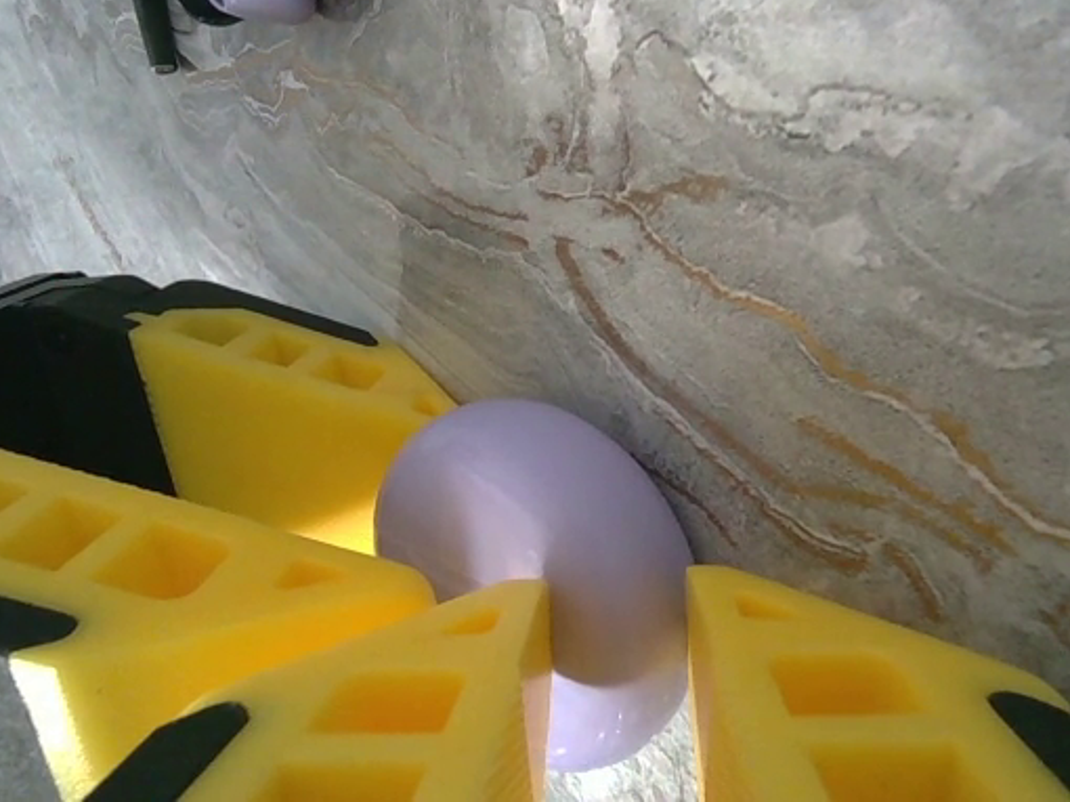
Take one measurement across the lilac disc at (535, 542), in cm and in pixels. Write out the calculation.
True size ~ 4.5 cm
Edges: (437, 421), (672, 711)
Apparent size = sqrt((672 - 437)**2 + (711 - 421)**2) = 373 px
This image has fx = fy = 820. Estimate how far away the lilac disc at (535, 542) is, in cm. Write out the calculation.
Distance from the camera = focal length * true size / apparent size = 820 * 4.5 / 373 = 9.9 cm
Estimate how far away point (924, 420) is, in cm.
7.5
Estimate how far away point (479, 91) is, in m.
0.111
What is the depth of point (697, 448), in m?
0.098
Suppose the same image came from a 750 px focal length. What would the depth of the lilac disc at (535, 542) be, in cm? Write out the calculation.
Distance from the camera = focal length * true size / apparent size = 750 * 4.5 / 373 = 9.0 cm
